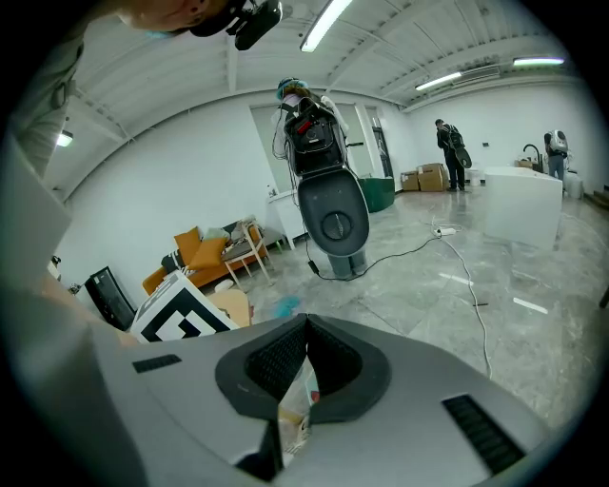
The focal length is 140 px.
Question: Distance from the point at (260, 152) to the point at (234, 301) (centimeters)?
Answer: Straight line: 233.9 cm.

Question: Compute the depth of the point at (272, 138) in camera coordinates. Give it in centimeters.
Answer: Looks like 203.5 cm.

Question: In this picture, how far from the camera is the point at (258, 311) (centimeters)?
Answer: I'd say 105.1 cm.

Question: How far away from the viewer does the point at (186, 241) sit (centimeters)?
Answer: It's roughly 169.7 cm from the lens.

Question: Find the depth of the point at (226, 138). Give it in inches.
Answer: I'd estimate 68.8 in.

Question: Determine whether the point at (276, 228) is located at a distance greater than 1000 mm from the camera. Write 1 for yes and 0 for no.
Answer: 1

